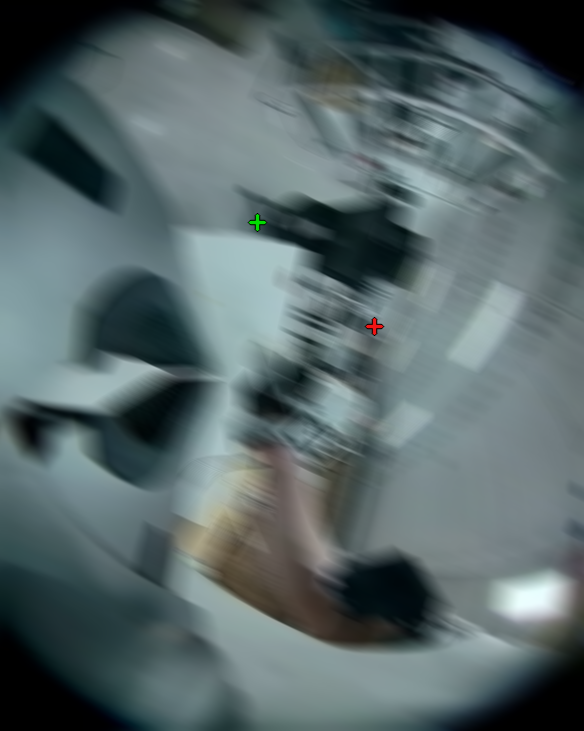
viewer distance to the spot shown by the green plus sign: 1.09 m.
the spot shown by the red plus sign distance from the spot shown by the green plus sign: 5.53 m.
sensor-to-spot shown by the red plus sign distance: 5.64 m.
